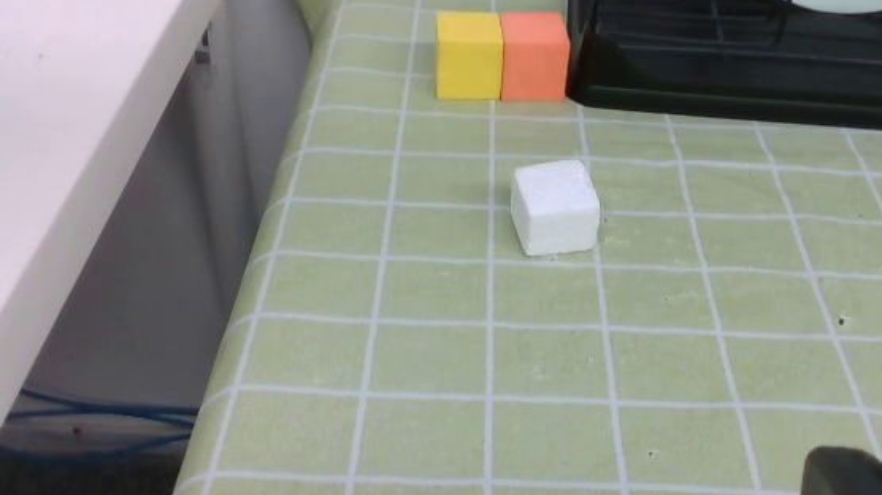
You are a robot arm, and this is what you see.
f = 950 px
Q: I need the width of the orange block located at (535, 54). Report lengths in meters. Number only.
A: 0.037
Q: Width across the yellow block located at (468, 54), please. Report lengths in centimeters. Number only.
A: 3.7
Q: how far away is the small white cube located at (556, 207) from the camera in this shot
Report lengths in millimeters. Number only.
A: 436
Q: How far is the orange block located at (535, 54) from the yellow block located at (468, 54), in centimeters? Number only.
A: 3.7
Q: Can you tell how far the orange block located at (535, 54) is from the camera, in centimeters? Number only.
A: 53.5
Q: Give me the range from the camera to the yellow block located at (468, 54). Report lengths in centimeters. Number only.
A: 53.2
